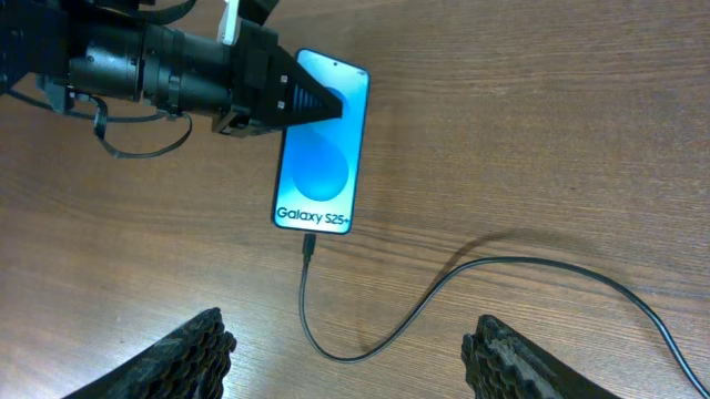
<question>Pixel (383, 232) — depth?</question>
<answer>352 millimeters</answer>
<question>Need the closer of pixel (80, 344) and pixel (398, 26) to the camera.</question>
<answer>pixel (398, 26)</answer>
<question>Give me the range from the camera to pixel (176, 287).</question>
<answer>444 millimeters</answer>
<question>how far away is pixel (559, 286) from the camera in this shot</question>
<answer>288 millimeters</answer>
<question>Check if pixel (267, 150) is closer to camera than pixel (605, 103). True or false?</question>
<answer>false</answer>
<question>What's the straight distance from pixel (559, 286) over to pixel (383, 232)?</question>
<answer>156 millimeters</answer>
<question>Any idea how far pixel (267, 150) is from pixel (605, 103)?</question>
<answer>333 millimeters</answer>
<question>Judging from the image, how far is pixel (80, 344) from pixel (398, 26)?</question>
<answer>587 millimeters</answer>
